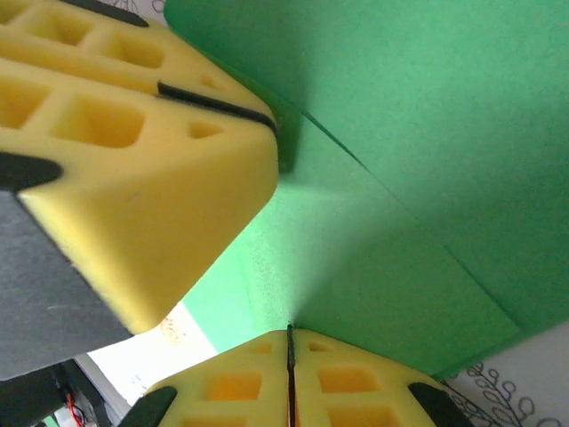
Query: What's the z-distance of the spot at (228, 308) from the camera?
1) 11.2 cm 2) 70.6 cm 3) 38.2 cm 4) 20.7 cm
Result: 1)
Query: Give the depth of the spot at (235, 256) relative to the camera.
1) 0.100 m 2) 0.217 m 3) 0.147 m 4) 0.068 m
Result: 1)
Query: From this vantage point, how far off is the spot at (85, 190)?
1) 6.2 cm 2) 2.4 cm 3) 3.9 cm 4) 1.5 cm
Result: 3)
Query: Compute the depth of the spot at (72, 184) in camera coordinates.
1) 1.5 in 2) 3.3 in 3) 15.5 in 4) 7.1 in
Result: 1)
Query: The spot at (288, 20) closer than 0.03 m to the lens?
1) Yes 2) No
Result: 2)
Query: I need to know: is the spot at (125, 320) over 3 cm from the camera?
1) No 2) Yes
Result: 2)
